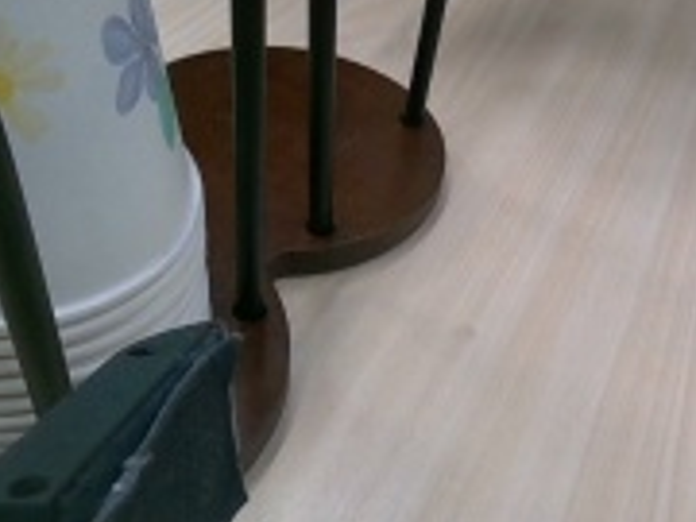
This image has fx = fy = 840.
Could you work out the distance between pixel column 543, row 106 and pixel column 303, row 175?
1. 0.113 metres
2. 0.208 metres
1
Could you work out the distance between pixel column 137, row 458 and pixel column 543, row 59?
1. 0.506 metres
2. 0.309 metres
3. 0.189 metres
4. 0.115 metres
2
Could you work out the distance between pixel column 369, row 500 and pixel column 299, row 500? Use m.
0.016 metres.
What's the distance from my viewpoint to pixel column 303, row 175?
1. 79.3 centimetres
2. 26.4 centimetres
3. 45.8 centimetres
2
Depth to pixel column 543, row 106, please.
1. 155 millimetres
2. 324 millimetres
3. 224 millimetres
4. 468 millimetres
2
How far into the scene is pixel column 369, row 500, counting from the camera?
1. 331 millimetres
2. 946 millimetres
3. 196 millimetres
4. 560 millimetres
3
